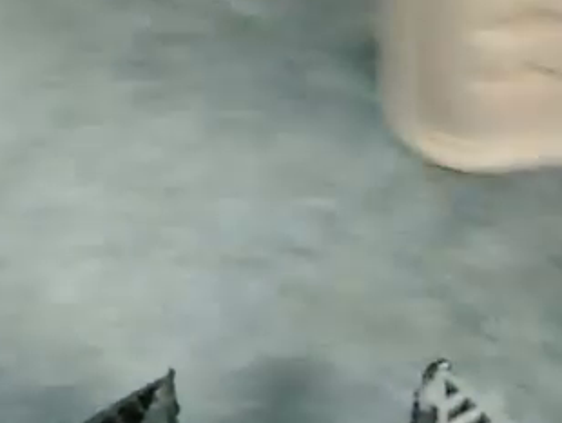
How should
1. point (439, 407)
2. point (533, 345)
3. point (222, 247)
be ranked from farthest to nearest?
point (222, 247), point (533, 345), point (439, 407)

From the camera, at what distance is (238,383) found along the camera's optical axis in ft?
0.54

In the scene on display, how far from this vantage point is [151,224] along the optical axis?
183mm

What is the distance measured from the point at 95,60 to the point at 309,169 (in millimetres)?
66

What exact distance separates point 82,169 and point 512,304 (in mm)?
102

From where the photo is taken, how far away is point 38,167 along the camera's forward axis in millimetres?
197

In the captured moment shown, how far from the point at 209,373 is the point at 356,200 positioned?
0.05 meters

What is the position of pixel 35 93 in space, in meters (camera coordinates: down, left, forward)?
(-0.030, 0.062, 0.207)

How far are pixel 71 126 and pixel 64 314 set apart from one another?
4.9cm

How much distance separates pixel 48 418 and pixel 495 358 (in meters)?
0.09

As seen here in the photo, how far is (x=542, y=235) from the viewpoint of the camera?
16.2cm

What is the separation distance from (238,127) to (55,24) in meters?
0.06

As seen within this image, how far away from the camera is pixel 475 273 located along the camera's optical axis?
0.16 metres

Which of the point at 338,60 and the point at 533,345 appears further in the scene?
the point at 338,60

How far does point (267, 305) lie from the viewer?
0.17 m

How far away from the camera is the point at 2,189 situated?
0.20m

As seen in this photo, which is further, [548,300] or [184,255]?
[184,255]

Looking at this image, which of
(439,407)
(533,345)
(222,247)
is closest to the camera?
(439,407)

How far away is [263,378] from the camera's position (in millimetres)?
163

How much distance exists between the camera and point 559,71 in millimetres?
148

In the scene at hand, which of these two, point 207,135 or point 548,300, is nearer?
point 548,300

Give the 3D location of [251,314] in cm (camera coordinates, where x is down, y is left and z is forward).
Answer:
(2.1, 0.6, 16.9)

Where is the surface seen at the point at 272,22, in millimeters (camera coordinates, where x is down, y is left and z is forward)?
(-44, 2, 198)
